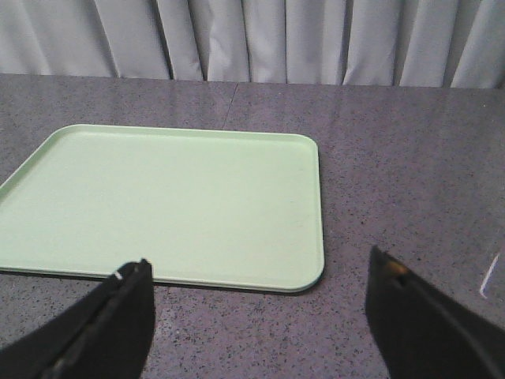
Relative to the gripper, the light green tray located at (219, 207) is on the left.
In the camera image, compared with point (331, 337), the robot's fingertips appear higher.
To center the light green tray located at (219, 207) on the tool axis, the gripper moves 4.0 cm to the left and 11.3 cm down.
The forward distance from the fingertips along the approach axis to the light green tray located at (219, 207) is 30.6 cm.
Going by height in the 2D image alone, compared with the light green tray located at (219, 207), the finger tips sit lower.
